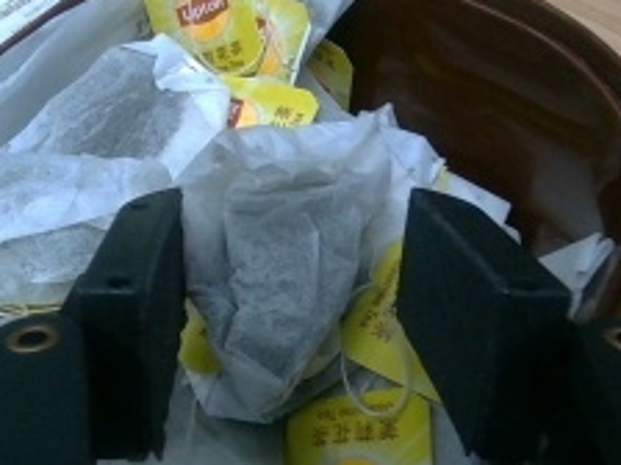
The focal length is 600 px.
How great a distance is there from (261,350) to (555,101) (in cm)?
8.0

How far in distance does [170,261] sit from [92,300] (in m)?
0.016

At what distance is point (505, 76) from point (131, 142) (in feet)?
0.269

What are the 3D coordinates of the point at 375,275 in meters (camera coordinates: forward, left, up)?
(0.105, -0.011, -0.007)

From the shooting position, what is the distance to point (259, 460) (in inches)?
4.18

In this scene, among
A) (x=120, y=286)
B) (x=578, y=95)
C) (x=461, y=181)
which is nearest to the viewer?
(x=120, y=286)

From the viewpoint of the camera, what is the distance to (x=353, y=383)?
0.107m

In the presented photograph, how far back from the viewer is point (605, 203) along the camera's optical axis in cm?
11.9

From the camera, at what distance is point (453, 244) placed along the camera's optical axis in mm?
79

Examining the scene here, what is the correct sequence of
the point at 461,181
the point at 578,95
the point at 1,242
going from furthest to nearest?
the point at 461,181
the point at 578,95
the point at 1,242

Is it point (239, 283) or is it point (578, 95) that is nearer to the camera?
point (239, 283)

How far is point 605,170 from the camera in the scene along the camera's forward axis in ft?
0.392

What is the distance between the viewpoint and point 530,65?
12.9cm

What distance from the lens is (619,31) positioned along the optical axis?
0.725ft

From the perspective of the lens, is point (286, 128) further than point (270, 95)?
No

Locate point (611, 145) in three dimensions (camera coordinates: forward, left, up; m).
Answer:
(0.118, -0.055, 0.016)

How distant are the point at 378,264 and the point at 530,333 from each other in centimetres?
4.0

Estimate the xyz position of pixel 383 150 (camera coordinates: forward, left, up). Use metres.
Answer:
(0.113, -0.013, 0.015)

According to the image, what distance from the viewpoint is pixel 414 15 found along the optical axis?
138 mm

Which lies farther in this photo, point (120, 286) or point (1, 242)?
point (1, 242)

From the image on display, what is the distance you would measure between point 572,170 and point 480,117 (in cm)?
2.5

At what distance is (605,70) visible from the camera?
0.391ft
